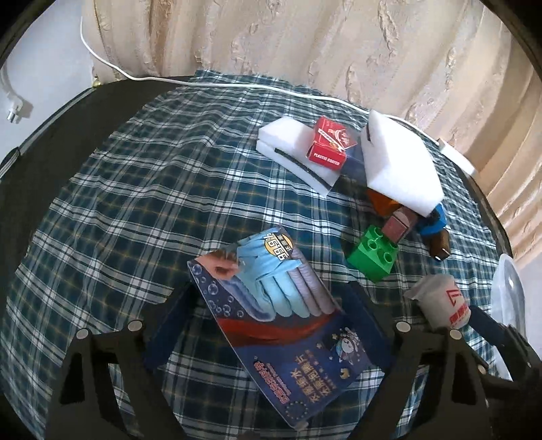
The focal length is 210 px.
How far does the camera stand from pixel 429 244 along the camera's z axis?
0.575ft

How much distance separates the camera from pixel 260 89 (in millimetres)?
332

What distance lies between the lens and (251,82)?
1.146ft

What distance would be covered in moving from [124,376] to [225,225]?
4.67 inches

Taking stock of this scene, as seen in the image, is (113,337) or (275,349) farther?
(275,349)

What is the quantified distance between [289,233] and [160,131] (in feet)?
0.640

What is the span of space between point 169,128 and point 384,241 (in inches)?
10.15

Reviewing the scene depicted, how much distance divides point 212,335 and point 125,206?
122 millimetres

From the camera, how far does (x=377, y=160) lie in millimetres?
120

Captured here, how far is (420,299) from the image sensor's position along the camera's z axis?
118mm

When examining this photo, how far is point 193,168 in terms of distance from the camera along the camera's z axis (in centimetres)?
17.5

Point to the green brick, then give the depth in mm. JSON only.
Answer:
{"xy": [373, 257], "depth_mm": 132}

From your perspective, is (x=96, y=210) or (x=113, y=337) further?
(x=96, y=210)

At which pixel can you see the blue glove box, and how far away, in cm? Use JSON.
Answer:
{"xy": [288, 318], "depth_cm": 9.1}

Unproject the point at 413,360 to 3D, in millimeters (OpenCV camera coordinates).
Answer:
(51, 46, 47)

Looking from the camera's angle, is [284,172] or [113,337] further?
[284,172]

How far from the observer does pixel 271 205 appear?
16.6cm

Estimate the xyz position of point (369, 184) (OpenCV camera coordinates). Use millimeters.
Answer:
(68, -28, 124)

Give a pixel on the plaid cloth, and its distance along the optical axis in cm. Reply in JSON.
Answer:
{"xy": [136, 203], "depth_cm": 14.4}

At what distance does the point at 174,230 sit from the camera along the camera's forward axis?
0.138 m
